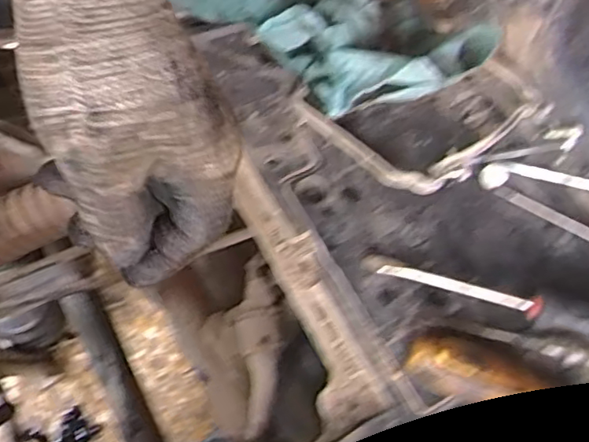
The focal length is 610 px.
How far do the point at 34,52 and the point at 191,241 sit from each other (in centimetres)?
9.6

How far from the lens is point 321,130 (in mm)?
395

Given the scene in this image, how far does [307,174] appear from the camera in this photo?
392mm

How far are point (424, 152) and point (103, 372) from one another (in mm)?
274

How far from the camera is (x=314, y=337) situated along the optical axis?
1.155 ft

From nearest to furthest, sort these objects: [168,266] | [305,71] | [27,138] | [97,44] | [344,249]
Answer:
1. [97,44]
2. [168,266]
3. [27,138]
4. [344,249]
5. [305,71]

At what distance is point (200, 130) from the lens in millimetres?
227

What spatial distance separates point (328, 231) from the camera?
1.216 feet

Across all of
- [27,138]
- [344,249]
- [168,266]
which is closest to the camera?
[168,266]

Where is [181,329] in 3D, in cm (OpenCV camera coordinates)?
(-7.9, 7.6, 42.9)

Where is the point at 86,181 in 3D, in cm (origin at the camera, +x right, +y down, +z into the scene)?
(-7.2, -1.4, 21.5)

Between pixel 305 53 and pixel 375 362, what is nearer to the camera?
pixel 375 362

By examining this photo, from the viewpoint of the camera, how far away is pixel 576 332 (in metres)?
0.34

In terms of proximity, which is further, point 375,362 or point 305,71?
point 305,71

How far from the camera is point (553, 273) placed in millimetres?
371

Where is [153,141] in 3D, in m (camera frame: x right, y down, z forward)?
(-0.049, -0.028, 0.216)

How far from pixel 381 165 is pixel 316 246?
2.62 inches

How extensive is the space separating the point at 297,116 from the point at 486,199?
13.6cm

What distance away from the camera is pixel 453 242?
14.84 inches

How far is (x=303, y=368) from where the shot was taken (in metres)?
0.48

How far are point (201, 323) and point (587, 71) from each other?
320 millimetres

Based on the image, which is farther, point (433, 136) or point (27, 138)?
point (433, 136)

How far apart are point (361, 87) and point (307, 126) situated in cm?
5.5
